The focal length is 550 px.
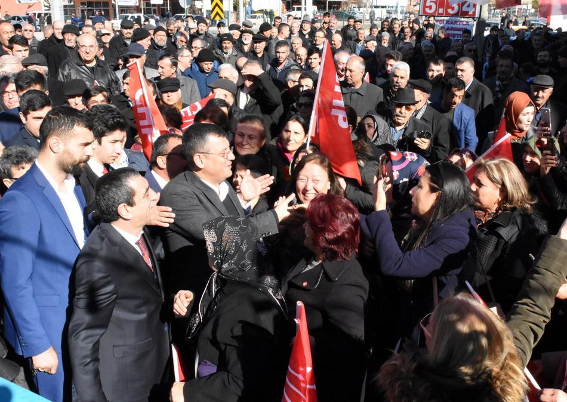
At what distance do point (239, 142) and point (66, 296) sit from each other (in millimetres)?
2012

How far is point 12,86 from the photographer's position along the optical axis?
222 inches

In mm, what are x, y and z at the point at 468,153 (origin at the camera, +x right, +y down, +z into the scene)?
(1425, -366, 4270)

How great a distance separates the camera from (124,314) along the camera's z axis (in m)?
2.79

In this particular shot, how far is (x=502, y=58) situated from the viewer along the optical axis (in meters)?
8.09

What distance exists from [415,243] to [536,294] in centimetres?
74

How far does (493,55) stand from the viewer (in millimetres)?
13688

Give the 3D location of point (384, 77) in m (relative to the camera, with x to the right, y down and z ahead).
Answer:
(1.82, -2.23, 10.02)

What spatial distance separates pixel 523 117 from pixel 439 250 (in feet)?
9.37

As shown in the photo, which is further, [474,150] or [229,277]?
[474,150]

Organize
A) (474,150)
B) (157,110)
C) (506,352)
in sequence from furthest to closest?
(474,150)
(157,110)
(506,352)

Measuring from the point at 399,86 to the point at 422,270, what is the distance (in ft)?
14.6

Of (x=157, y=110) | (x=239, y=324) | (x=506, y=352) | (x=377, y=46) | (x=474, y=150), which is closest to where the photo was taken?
(x=506, y=352)

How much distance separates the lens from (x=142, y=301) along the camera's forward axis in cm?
288

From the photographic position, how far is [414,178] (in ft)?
14.0

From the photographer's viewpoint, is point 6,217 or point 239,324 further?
point 6,217

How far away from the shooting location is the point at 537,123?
605 cm

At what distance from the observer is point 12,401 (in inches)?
87.2

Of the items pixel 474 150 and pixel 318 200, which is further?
pixel 474 150

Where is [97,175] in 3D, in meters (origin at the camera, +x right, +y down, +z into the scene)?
(-1.31, -0.18, 3.90)

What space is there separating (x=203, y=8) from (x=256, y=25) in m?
4.02

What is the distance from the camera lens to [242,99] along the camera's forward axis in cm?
693

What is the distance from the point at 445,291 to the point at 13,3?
49.4 meters
